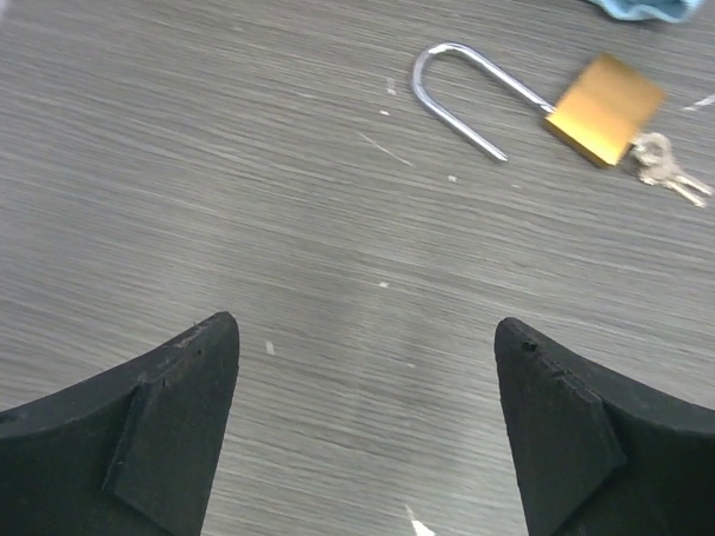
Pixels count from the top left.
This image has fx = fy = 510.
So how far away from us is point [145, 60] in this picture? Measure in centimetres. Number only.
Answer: 30.9
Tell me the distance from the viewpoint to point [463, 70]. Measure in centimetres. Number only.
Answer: 30.3
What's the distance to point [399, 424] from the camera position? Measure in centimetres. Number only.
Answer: 26.2
